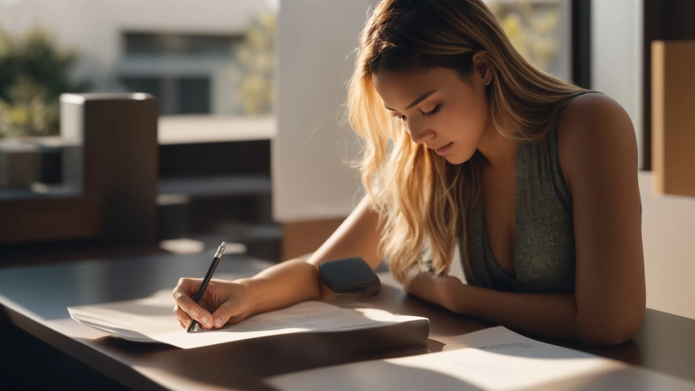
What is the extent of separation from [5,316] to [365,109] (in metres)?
0.79

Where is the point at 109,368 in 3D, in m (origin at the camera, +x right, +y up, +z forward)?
(-0.32, -0.24, 1.02)

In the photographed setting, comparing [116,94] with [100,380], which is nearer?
[100,380]

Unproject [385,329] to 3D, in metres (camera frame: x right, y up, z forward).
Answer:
(0.05, -0.19, 1.08)

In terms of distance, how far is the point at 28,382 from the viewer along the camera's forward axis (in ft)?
5.43

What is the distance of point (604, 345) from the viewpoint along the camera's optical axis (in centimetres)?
112

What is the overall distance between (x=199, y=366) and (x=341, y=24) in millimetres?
2640

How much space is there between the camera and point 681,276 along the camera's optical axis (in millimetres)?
1458

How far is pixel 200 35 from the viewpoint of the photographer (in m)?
19.5

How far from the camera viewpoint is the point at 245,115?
1923 cm

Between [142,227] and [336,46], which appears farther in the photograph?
[336,46]

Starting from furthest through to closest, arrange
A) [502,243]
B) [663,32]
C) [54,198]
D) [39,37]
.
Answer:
[39,37], [663,32], [54,198], [502,243]

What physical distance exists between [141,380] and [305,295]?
47 cm

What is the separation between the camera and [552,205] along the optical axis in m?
1.36

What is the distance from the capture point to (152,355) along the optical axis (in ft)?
3.37

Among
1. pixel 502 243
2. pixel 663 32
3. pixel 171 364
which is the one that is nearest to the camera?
pixel 171 364

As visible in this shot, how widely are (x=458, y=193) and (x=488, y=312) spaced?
0.33 m

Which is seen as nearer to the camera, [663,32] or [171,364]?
[171,364]

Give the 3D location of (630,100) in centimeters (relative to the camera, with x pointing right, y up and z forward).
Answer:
(134, 45, 354)

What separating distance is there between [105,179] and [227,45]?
1776 centimetres

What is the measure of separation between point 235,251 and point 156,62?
17337 mm

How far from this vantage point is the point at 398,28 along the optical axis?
128 centimetres

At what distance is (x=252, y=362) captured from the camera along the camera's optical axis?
100cm
